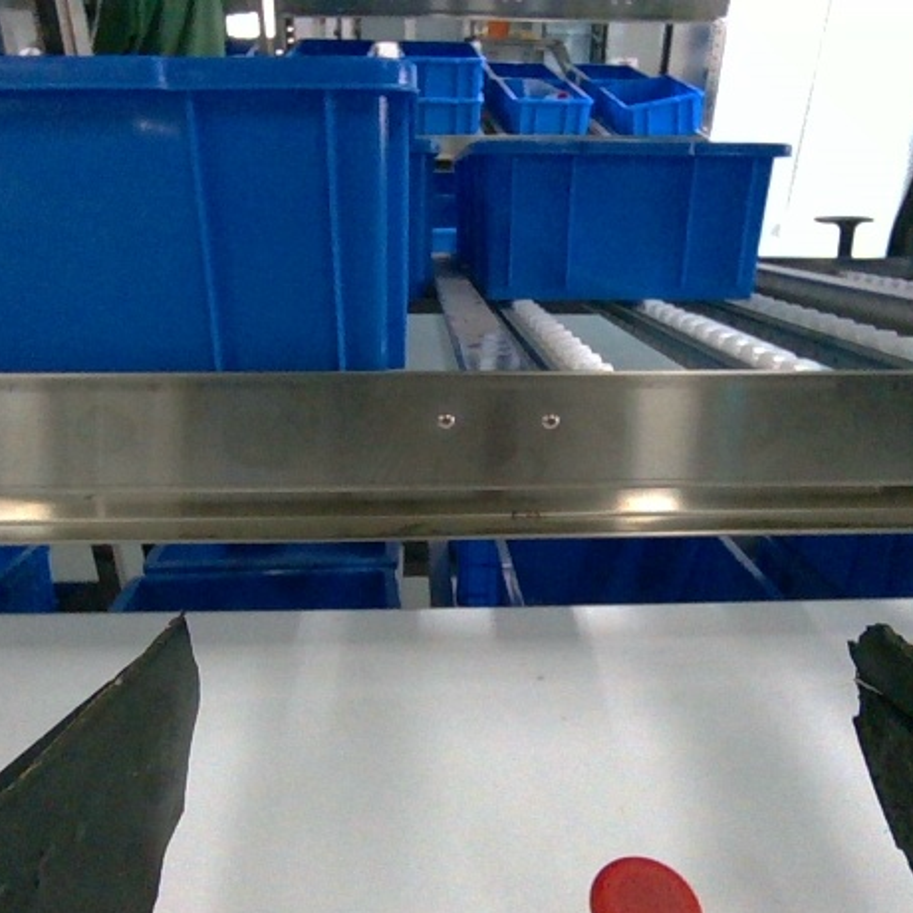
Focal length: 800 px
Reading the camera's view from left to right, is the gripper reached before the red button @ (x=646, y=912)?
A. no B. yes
B. yes
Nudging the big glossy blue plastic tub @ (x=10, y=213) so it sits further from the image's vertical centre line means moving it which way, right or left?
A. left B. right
A. left
